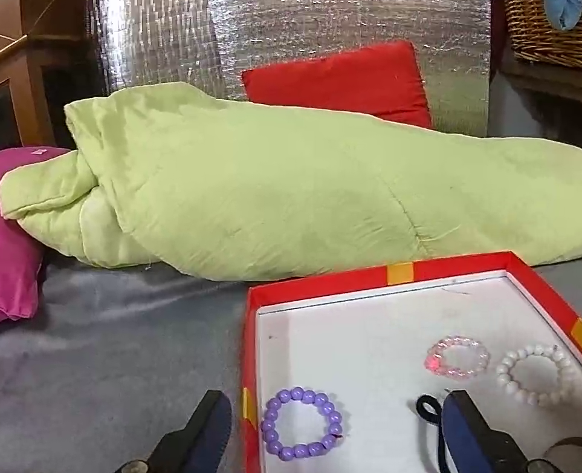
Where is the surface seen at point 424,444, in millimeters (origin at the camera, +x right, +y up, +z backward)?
(82, -128, -194)

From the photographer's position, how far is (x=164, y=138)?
0.363 meters

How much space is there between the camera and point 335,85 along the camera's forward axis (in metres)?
0.797

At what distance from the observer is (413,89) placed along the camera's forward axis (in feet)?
2.612

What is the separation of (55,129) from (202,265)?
2.148 feet

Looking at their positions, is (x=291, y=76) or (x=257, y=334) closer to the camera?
(x=257, y=334)

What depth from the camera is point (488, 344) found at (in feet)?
0.847

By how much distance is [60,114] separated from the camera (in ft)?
2.395

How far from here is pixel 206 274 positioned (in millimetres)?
363

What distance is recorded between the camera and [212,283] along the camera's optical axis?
1.348 ft

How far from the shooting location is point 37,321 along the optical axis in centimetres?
39.6

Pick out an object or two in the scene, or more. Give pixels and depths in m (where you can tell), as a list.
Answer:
- purple bead bracelet (301, 425)
- white bead bracelet (535, 375)
- shallow red box (335, 279): 0.332 m
- red cushion (341, 85): 0.796 m
- folded light-green quilt (304, 188): 0.334 m
- pink bracelet (457, 357)

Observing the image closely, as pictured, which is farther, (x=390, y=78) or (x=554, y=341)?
(x=390, y=78)

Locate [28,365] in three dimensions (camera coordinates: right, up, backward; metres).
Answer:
(-0.312, -0.129, -0.334)

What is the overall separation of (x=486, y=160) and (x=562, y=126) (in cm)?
81.2

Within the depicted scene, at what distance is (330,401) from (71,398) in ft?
0.792

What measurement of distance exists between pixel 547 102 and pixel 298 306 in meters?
1.014

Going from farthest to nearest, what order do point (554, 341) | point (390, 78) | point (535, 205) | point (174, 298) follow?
point (390, 78)
point (174, 298)
point (535, 205)
point (554, 341)
